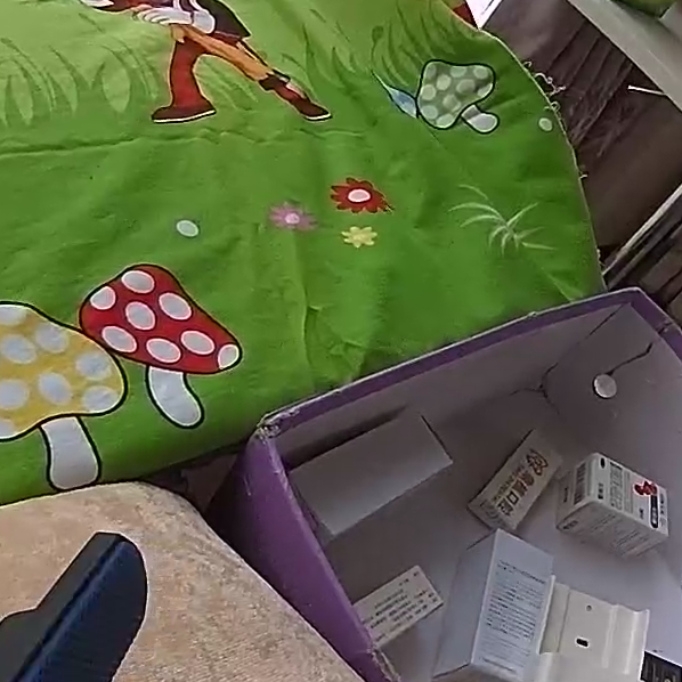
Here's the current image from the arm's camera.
When the green cartoon cloth at (200, 152) is dragged toward the photo's centre, which side of it trails, left or right?

left

Should the operator aim the camera further left or right to push the green cartoon cloth at (200, 152) out of the frame sooner?

right

